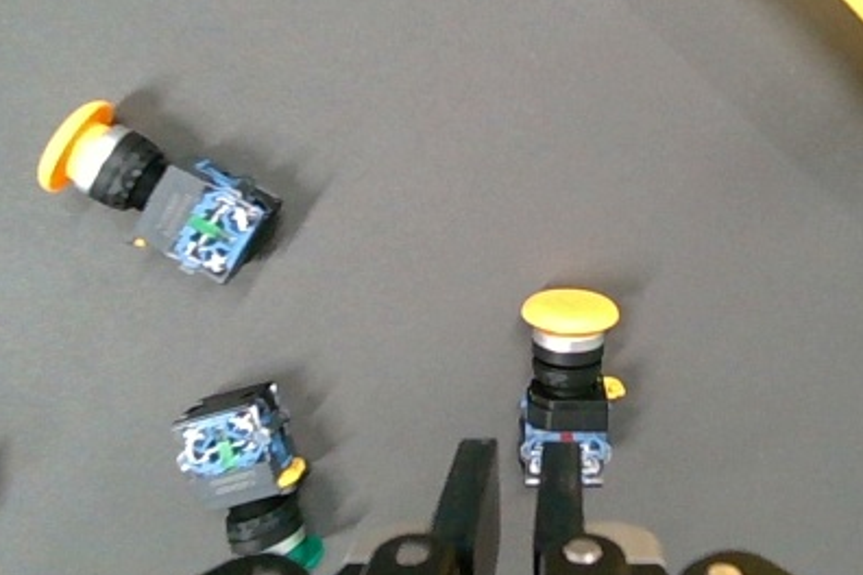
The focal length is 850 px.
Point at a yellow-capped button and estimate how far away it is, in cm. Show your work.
Position in the image: (563, 312)
Edge pixels: (521, 312), (617, 312)
Size in the image = 617 - 521 = 96 px
Physical size ≈ 3.9 cm
Depth = focal length × physical size / size in the image = 850 × 3.9 / 96 = 34.5 cm
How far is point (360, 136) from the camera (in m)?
0.341
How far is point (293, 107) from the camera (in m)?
0.337
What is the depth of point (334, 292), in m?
0.351
